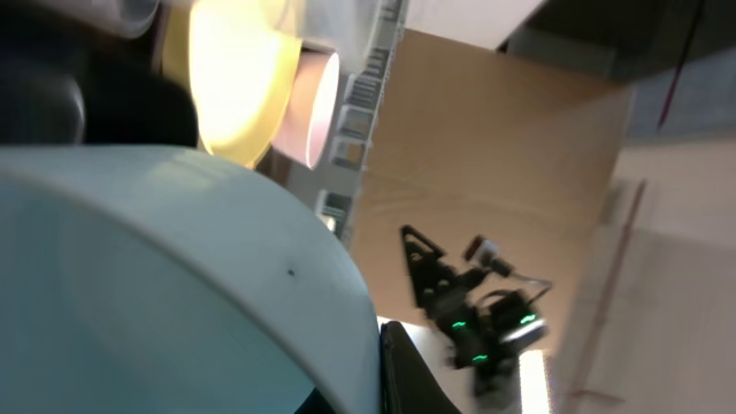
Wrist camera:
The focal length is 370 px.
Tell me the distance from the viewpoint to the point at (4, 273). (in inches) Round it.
The camera is 3 in from the point at (4, 273).

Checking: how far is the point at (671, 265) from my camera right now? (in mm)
1705 mm.

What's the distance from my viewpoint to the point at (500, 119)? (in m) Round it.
Roughly 1.05 m.

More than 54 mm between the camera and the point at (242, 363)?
yes

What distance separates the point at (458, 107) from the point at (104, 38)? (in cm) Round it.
It's about 99 cm.

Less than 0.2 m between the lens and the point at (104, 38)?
yes

